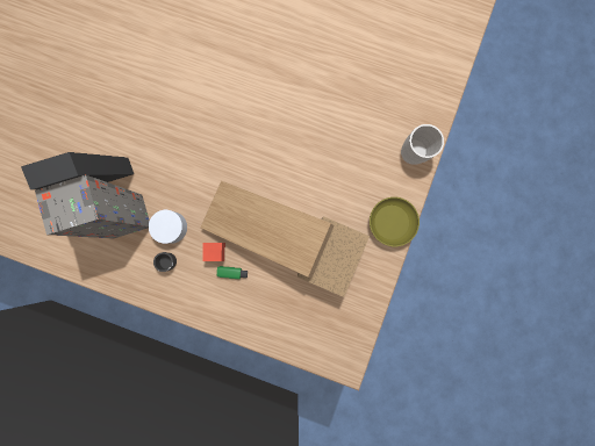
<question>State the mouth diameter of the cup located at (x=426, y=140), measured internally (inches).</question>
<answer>1.9 inches</answer>
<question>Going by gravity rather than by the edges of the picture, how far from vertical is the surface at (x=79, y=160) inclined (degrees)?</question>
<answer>0 degrees</answer>
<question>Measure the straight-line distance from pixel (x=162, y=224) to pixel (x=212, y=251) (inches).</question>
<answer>3.6 inches</answer>
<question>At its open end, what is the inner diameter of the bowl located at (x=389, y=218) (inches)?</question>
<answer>3.1 inches</answer>
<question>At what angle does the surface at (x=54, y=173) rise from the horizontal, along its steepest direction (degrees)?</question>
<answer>12 degrees</answer>
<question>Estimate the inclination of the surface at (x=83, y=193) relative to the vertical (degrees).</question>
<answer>89 degrees</answer>
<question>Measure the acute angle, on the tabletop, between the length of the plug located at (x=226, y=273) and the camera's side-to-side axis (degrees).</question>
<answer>6 degrees</answer>
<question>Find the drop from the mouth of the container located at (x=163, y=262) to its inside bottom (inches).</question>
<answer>0.9 inches</answer>
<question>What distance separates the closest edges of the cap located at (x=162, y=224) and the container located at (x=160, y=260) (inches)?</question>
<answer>0.6 inches</answer>
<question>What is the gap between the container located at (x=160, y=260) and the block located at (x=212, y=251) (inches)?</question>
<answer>2.0 inches</answer>
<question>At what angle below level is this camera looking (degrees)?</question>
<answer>86 degrees</answer>
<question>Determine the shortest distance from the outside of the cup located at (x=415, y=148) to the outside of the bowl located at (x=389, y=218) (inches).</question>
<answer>2.4 inches</answer>
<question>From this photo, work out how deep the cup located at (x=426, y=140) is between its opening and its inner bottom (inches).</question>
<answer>2.6 inches</answer>
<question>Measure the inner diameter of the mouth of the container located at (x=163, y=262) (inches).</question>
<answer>1.1 inches</answer>
